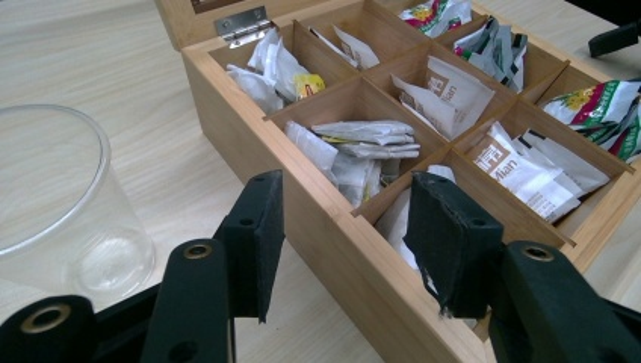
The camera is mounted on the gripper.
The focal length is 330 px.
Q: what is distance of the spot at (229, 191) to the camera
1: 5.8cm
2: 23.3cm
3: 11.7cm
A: 2
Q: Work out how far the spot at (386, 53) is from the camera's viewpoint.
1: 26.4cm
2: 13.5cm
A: 1
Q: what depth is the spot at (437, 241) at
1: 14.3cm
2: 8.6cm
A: 2
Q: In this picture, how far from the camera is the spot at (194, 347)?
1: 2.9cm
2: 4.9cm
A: 2
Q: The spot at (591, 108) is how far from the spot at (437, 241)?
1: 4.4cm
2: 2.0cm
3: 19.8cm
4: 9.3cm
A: 3
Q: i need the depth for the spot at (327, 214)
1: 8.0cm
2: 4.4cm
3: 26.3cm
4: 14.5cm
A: 4
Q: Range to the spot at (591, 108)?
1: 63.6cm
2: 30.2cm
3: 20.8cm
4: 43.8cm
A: 3
